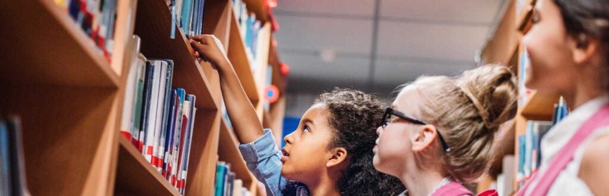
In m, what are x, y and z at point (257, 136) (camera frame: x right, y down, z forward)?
(-0.14, 0.12, 2.26)

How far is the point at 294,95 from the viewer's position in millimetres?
6293

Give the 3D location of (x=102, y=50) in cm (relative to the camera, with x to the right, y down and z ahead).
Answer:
(-37, -9, 136)

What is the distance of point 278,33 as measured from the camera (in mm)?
4949

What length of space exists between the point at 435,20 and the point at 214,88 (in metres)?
2.50

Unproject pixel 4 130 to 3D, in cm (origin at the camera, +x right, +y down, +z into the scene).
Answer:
(-40, 4, 100)

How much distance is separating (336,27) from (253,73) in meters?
1.55

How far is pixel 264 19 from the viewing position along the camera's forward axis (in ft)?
12.0

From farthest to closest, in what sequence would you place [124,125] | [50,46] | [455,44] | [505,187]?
[455,44] → [505,187] → [124,125] → [50,46]

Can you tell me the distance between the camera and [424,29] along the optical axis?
4719 mm

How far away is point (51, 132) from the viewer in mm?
1392

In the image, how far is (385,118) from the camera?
5.88ft

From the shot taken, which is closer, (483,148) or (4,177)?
(4,177)

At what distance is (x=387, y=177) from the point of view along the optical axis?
87.9 inches

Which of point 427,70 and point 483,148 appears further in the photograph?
point 427,70

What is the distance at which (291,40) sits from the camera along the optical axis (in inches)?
199

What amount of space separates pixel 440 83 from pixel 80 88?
809 millimetres

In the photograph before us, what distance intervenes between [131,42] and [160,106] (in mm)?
295

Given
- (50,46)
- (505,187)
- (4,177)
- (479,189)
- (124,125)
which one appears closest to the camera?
(4,177)

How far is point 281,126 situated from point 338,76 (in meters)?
1.07

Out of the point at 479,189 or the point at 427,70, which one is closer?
the point at 479,189

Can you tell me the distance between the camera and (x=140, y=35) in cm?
190

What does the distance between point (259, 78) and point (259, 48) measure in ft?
0.49
